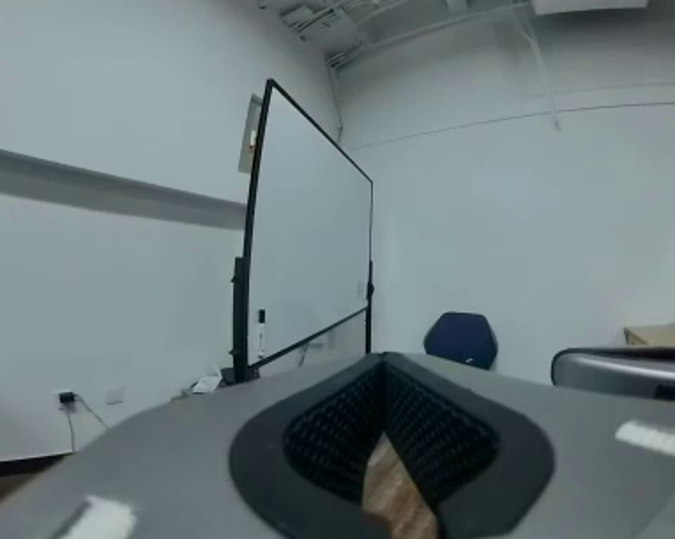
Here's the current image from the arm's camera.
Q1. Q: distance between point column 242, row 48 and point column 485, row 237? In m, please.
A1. about 2.11 m

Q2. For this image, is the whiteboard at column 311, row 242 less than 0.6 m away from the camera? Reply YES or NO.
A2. NO

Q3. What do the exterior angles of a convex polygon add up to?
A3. Taking one at each vertex, they add up to 360 degrees.

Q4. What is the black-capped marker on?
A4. The whiteboard.

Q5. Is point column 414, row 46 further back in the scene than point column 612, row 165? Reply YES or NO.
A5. YES

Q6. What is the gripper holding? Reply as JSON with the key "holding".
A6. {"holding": null}

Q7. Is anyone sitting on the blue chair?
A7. No, the blue chair is empty.

